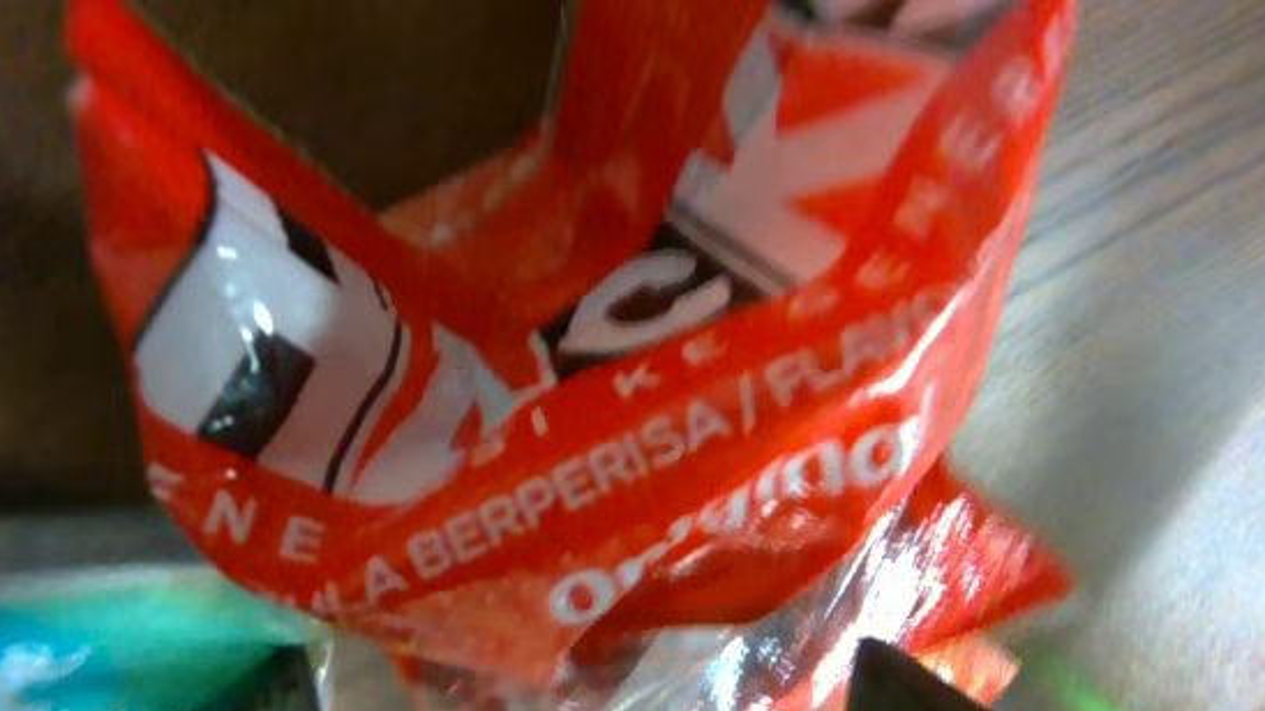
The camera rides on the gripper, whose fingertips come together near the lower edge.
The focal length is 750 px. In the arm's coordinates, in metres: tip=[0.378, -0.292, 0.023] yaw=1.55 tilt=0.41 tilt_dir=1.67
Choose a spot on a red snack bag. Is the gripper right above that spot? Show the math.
Red snack bag: at (573, 388)
Going straight down, the gripper lands at: (505, 551)
Gap right in the image ≈ -0.005 m, after correcting for the viewing angle (in raw pixels, the point is right of the landing spot)
Gap up in the image ≈ 0.044 m
Image right, in the arm's axes = (cos(yaw), sin(yaw)) = (cos(1.55), sin(1.55)) = (0.021, 1.000)
Image up, in the arm's axes = (-sin(yaw), cos(yaw)) = (-1.000, 0.021)
Move = gap right × image right + gap up × image up = -0.005 × (0.021, 1.000) + 0.044 × (-1.000, 0.021) = (-0.044, -0.004) m
Goal = tip + move = (0.378, -0.292) + (-0.044, -0.004) = (0.334, -0.296) m
Length of the move = √((-0.044)² + (-0.004)²) = 0.044 m
Lined up (within 0.02 m)? 0.044 ≥ 0.02, so no
